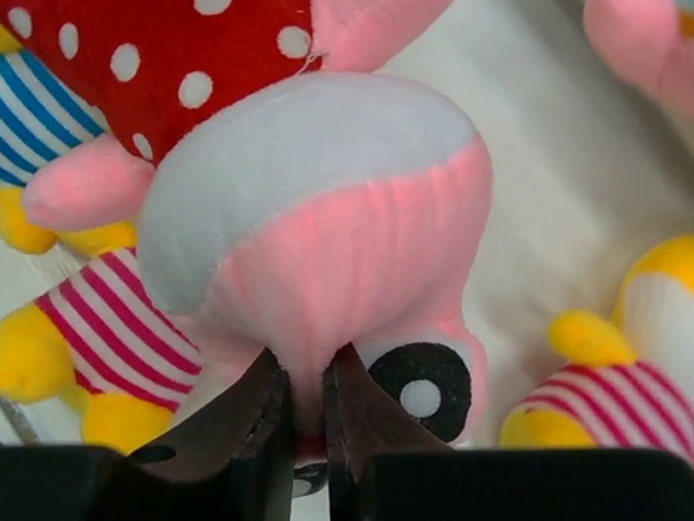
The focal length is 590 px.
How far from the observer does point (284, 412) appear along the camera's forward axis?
0.324ft

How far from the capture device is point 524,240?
0.343 meters

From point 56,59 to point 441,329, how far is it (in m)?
0.117

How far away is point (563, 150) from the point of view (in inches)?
13.76

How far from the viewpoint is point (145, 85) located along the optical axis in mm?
134

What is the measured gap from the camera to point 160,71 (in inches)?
5.25

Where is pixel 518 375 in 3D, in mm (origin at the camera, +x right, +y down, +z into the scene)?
(98, 66, 337)

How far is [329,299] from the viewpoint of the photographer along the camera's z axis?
0.115 metres

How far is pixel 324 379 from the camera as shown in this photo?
0.347 feet

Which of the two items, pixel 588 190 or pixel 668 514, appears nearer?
pixel 668 514

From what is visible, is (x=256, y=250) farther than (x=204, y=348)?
No

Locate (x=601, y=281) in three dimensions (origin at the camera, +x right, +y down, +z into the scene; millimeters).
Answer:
(149, 13, 344)

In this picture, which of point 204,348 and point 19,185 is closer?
point 204,348

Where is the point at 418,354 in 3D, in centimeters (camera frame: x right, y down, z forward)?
(1.7, 2.3, 14.0)

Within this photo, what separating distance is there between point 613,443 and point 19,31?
11.00 inches

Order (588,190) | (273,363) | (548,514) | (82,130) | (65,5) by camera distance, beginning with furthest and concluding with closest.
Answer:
1. (588,190)
2. (82,130)
3. (65,5)
4. (273,363)
5. (548,514)

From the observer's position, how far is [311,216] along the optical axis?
0.372ft

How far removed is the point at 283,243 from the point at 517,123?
272 millimetres

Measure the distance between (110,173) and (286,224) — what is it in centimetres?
6.9

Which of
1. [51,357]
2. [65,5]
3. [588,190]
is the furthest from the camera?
[588,190]

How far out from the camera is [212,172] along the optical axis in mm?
120

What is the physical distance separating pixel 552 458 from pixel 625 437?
273mm

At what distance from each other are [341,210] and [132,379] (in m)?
0.188
